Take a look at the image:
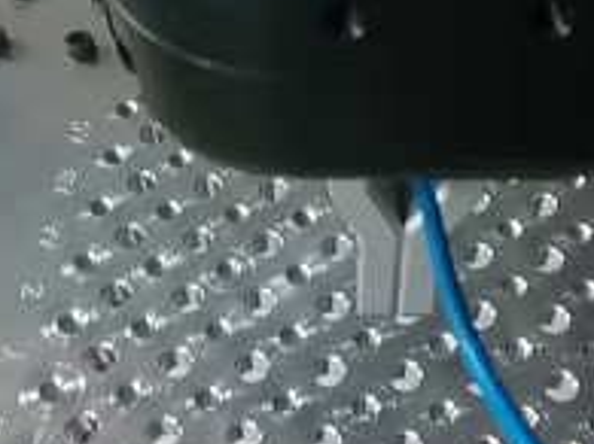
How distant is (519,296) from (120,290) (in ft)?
0.362

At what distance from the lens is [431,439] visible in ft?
0.744

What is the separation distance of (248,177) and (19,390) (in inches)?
3.53

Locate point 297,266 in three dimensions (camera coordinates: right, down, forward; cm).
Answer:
(0.0, 1.2, 26.0)

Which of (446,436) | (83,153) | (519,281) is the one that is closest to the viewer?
(446,436)

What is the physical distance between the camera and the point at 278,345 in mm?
244

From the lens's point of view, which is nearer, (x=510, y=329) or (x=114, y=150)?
(x=510, y=329)

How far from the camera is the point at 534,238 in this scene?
0.867 ft

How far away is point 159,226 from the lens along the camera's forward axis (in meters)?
0.269

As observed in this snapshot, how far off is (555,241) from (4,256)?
0.514 feet

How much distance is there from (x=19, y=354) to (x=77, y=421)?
2.6cm

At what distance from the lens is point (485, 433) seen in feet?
0.746

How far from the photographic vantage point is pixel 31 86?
1.003 feet

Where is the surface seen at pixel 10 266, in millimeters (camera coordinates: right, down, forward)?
(-80, 12, 262)

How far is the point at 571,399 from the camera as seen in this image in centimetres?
23.3

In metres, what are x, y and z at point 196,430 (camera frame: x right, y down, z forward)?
(-0.025, 0.052, 0.230)

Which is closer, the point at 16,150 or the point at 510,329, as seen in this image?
the point at 510,329

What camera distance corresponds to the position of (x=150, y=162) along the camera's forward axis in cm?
28.5

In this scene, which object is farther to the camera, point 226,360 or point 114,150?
point 114,150

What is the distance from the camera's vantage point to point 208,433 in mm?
230

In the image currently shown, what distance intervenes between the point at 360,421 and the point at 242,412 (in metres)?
0.030

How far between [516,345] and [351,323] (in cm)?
4.4

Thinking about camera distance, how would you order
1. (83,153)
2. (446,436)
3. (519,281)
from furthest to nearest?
(83,153), (519,281), (446,436)
